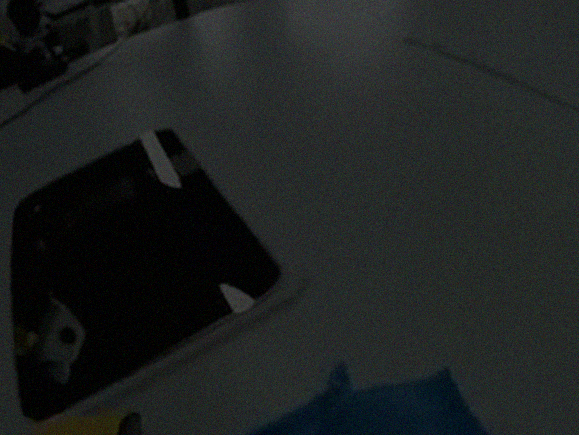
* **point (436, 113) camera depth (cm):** 33.2
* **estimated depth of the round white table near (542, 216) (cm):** 22.3
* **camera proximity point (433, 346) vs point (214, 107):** point (433, 346)
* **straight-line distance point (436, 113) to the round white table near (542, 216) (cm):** 13.9
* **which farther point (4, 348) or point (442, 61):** point (442, 61)
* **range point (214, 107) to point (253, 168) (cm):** 12.9
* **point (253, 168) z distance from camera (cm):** 30.9
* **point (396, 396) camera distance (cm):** 14.2
